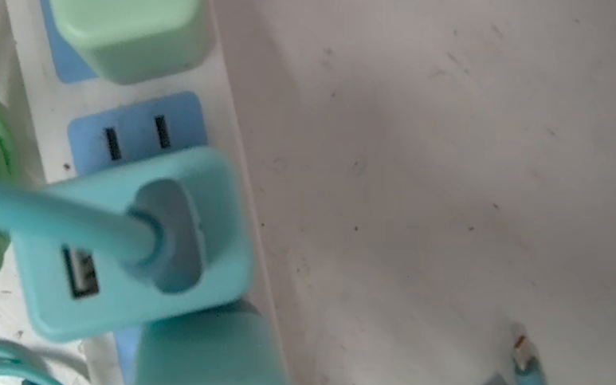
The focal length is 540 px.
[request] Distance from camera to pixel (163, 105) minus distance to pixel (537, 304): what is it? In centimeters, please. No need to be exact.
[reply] -5 centimeters
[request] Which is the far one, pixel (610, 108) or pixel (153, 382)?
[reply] pixel (610, 108)
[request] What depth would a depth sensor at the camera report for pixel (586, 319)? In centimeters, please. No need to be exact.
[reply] 19 centimeters
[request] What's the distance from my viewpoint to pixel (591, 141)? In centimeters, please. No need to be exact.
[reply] 19 centimeters
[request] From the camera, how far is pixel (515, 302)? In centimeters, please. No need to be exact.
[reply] 18 centimeters
